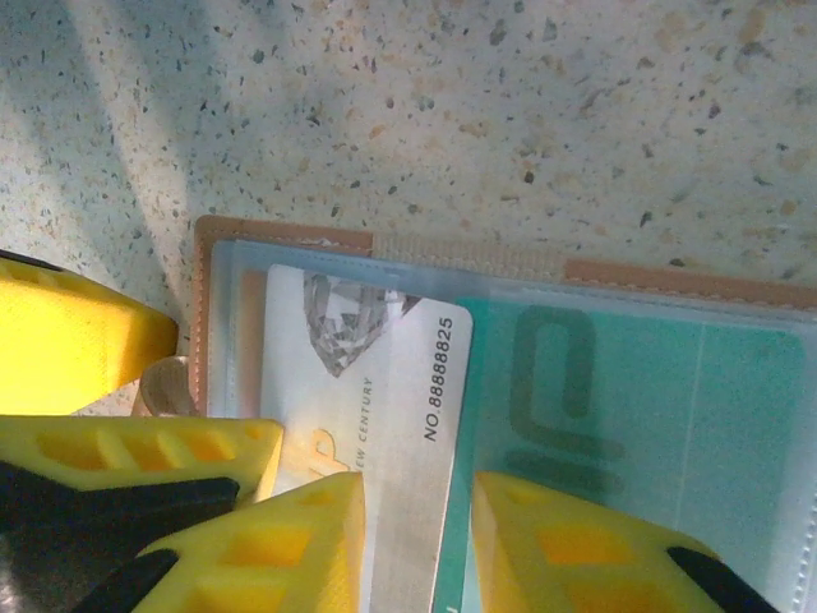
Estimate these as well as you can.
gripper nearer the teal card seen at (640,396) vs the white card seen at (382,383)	the white card
